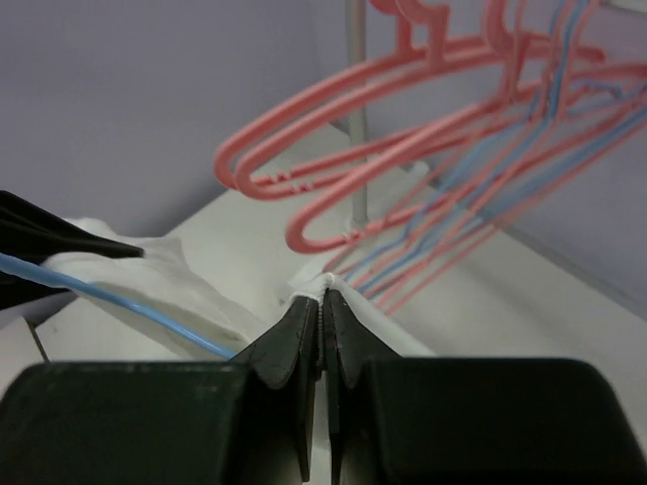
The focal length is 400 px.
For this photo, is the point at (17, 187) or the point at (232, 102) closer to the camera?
I'd say the point at (17, 187).
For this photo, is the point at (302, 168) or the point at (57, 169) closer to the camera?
I'd say the point at (302, 168).
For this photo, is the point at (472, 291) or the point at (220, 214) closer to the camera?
I'd say the point at (472, 291).
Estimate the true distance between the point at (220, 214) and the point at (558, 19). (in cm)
The distance is about 65.0 centimetres.
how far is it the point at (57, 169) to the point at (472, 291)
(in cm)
That's roughly 67.0 centimetres.
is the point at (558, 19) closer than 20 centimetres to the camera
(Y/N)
N
